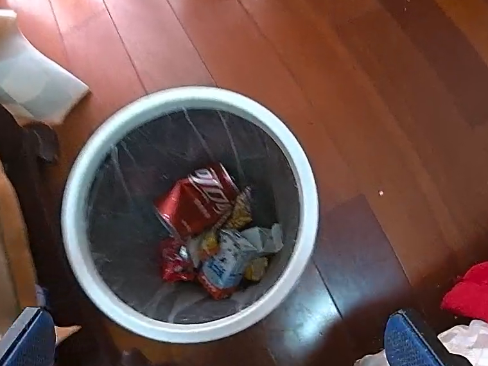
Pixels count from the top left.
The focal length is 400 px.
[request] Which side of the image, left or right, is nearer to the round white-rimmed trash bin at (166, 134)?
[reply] left
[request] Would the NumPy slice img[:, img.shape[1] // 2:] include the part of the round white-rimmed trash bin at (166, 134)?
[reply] no
